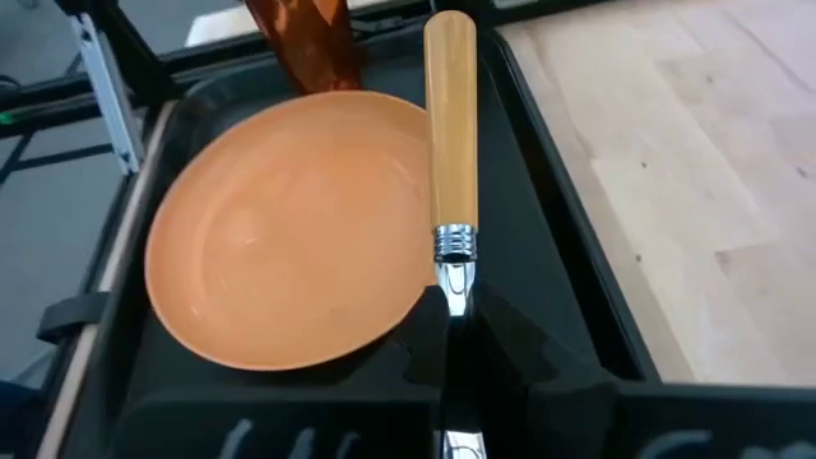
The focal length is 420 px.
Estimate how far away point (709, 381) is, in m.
0.23
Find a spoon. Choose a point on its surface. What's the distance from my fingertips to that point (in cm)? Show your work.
Where the fingertips would meet: at (449, 303), depth ≈ 10.9 cm
Spoon: at (451, 152), depth ≈ 11.9 cm
Forward = object depth − fingertip depth = 11.9 − 10.9 = 1.0 cm
Right of the fingertips ≈ 0.2 cm
Down from the fingertips ≈ -4.1 cm
Total distance = √(forward² + right² + down²) = √(1.0² + 0.2² + (-4.1)²) = 4.2 cm
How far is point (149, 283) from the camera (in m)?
0.29
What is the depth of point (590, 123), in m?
0.35
